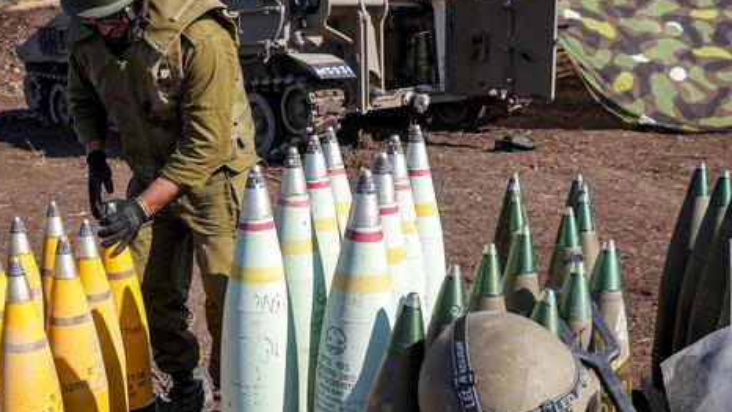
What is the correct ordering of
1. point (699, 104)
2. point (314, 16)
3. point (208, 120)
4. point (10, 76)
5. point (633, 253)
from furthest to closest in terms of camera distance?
point (10, 76) → point (699, 104) → point (314, 16) → point (633, 253) → point (208, 120)

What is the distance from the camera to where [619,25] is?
10397 millimetres

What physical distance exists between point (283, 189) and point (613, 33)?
8.88 m

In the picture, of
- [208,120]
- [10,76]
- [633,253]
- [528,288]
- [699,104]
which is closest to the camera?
[528,288]

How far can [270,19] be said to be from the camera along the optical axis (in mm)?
8203

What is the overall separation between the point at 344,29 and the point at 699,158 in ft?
12.0

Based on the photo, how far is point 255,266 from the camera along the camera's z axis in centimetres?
209

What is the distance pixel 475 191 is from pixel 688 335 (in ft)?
15.1

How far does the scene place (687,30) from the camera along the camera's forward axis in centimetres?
1046

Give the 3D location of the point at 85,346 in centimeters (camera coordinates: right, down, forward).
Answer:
(-78, 39, 234)

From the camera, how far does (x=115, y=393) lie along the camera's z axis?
258cm

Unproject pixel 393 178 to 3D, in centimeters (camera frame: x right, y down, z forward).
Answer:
(8, -8, 240)

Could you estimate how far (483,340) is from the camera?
162 centimetres

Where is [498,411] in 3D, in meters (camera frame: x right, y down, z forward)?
(0.24, 0.37, 1.55)

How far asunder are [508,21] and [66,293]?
25.1 ft

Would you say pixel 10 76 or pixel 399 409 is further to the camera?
pixel 10 76

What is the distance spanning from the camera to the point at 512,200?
265cm

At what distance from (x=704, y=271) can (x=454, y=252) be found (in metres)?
2.94

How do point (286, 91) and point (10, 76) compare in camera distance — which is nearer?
point (286, 91)

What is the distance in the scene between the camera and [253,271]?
2091 mm

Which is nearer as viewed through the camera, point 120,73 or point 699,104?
point 120,73

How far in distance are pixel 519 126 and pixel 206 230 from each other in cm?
829

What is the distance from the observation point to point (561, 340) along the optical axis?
1778 mm
